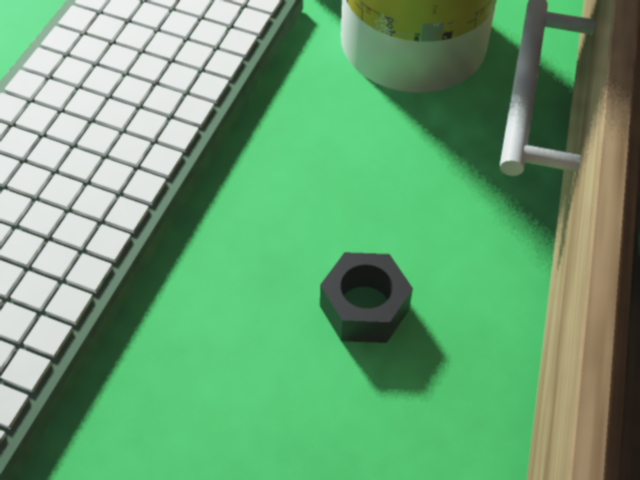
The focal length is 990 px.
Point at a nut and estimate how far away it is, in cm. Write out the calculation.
Location: (373, 277)
Endpoints: (320, 295), (410, 299)
Apparent size = √((410 - 320)² + (299 - 295)²) = 90 px
Real size ≈ 4.3 cm
Depth = focal length × real size / apparent size = 990 × 4.3 / 90 = 47.3 cm
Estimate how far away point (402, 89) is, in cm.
57.2
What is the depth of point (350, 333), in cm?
47.1
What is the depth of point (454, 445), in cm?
44.8
